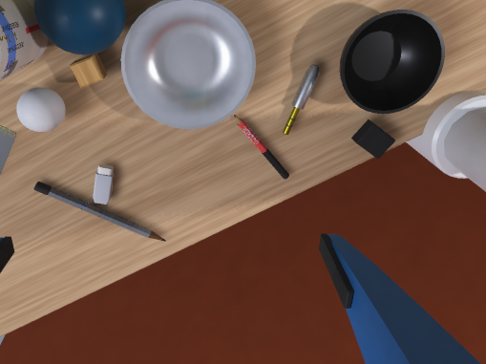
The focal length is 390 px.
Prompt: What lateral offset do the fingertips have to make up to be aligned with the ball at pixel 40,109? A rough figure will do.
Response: Left 13 centimeters.

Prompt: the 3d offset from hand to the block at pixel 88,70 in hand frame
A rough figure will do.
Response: Left 9 centimeters, then up 0 centimeters, then forward 24 centimeters.

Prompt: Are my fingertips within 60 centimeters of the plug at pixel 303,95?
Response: Yes.

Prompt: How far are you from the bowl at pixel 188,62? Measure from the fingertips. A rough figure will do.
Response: 25 centimeters.

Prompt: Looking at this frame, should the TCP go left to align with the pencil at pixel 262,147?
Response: No.

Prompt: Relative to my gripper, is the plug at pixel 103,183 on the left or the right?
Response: Left.

